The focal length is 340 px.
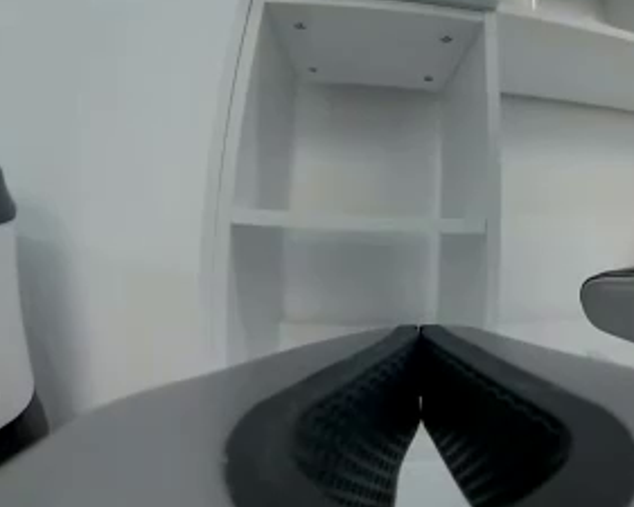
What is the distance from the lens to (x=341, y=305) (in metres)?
0.588

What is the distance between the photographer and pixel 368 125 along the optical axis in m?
0.556

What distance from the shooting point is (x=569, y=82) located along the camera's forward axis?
40.3 cm

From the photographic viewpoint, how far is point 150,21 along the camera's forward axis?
0.619 meters

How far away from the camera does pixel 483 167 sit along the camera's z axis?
0.314 m

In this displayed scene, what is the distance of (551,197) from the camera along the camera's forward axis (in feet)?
1.696

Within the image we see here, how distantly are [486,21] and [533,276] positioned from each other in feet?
1.475

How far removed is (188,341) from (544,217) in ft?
2.248

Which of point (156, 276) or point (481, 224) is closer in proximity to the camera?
point (481, 224)

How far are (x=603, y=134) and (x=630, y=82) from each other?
14.9 cm

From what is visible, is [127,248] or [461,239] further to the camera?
[127,248]

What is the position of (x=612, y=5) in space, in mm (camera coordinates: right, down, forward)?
(602, -501, 404)

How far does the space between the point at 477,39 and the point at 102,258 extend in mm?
751

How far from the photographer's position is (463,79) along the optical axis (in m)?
0.377

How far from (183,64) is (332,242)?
1.492 ft

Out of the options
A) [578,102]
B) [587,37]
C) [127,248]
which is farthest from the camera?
[127,248]

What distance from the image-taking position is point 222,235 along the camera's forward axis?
343mm

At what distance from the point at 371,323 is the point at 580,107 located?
0.579 meters

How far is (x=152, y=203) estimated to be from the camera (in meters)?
0.642

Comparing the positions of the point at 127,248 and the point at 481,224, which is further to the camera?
the point at 127,248

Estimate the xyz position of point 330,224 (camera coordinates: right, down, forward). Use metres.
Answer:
(0.012, -0.027, 0.326)

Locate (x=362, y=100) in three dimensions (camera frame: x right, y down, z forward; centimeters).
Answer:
(7.1, -26.7, 55.3)

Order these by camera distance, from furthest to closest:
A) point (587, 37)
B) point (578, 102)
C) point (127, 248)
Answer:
point (127, 248)
point (578, 102)
point (587, 37)
